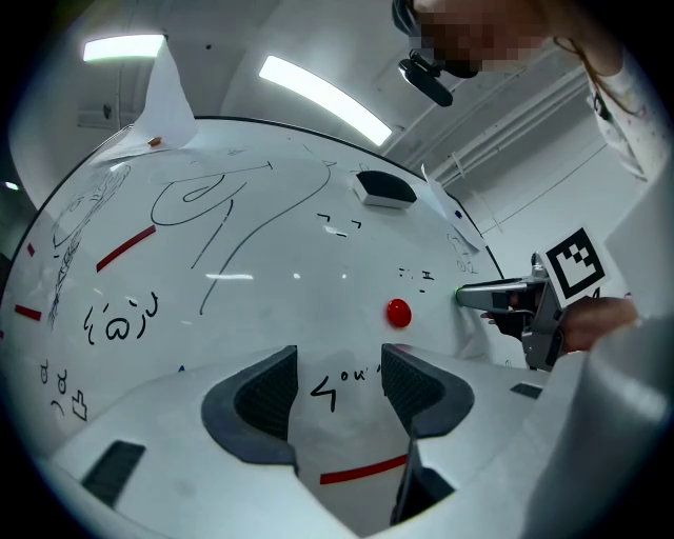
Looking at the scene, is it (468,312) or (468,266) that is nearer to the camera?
(468,312)

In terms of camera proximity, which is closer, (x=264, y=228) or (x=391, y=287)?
(x=264, y=228)

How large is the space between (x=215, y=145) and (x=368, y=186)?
0.899ft

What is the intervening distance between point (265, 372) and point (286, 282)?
3.25 inches

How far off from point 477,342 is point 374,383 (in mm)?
200

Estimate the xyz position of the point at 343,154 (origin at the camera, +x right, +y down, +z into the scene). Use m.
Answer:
(0.010, -0.267, 0.323)

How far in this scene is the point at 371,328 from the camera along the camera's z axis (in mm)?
141

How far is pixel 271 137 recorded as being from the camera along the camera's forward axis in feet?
0.846

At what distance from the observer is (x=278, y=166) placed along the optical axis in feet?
0.696

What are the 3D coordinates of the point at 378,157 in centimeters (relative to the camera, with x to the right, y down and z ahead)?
(11.4, -32.5, 40.1)

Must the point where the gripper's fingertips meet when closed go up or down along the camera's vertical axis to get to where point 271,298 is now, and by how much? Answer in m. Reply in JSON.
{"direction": "up", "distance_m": 0.029}

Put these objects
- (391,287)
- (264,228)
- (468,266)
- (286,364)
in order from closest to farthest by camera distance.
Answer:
(286,364) < (264,228) < (391,287) < (468,266)

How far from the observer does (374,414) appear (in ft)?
0.337

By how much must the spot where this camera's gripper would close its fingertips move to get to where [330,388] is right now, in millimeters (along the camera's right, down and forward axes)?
(-15, 38, -6)

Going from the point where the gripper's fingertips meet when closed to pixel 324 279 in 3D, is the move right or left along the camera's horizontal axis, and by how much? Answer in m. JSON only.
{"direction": "left", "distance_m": 0.022}

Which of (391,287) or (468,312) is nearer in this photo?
(391,287)

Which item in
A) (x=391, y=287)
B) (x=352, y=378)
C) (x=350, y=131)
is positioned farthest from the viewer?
(x=350, y=131)

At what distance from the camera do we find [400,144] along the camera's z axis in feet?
5.865

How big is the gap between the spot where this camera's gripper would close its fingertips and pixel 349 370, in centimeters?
2.9

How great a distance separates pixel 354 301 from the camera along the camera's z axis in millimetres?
149

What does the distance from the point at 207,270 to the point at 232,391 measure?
0.357 feet

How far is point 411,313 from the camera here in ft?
0.514

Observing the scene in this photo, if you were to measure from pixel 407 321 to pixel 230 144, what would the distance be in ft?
1.254

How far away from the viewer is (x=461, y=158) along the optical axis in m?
1.298

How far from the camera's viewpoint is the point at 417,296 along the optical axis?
184 millimetres

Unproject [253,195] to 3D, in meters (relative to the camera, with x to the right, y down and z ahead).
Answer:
(-0.103, -0.089, 0.168)

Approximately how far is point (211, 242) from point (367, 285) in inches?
6.23
